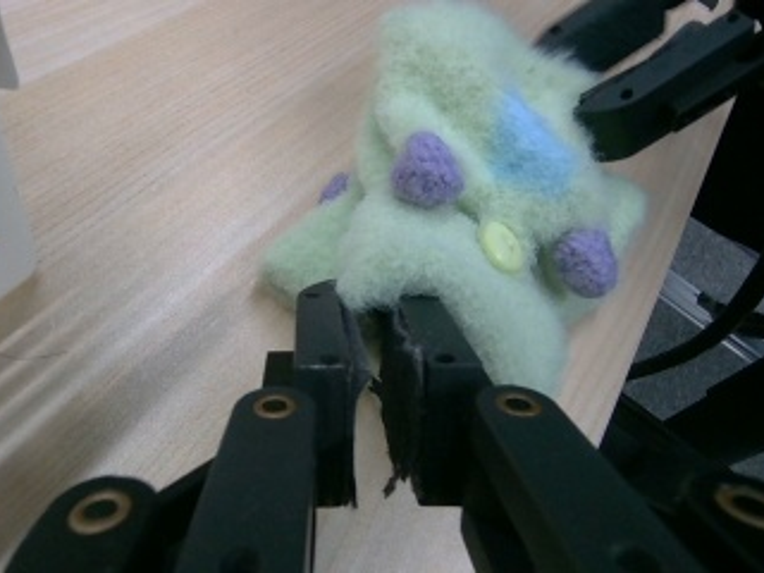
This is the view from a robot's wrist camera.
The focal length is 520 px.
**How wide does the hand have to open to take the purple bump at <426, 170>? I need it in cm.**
Looks like 1.1cm.

